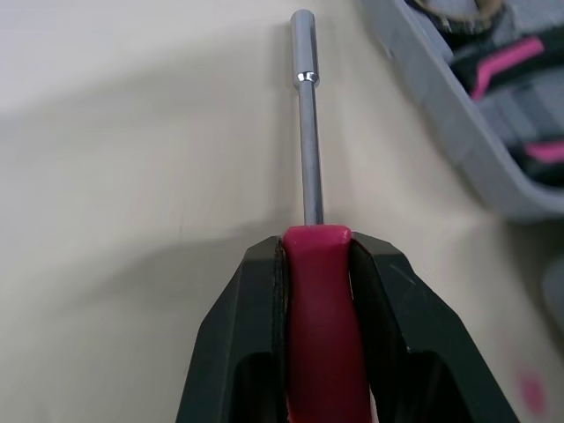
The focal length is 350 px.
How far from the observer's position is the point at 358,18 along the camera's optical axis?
0.442ft

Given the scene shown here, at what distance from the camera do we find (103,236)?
0.329 feet

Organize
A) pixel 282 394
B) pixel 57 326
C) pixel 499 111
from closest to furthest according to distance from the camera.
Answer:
pixel 282 394, pixel 57 326, pixel 499 111

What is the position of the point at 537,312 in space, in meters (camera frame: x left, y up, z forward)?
(-0.069, -0.026, 0.094)

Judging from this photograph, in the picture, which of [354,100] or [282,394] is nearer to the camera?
[282,394]

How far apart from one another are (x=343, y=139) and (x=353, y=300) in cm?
5.4

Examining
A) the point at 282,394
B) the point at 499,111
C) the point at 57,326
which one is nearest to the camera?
the point at 282,394

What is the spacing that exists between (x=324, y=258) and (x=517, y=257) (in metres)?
0.060

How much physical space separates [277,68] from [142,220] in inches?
2.79

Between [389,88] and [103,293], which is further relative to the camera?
[389,88]

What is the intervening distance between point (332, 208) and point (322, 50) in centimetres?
6.3

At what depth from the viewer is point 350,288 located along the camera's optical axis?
3.39 inches

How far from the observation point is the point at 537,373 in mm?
87

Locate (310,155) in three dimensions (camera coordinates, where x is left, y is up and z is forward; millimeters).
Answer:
(-8, 18, 106)

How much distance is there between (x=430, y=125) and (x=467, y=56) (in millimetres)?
24

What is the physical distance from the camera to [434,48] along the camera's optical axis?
0.350ft

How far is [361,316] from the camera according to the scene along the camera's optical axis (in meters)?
0.082

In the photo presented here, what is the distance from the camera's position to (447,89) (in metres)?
0.103

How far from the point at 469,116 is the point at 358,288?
60 mm

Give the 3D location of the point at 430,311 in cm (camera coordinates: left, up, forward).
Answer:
(-2.7, -1.8, 6.4)

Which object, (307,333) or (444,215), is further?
(444,215)

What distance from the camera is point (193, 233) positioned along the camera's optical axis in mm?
102

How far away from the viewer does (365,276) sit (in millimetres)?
80
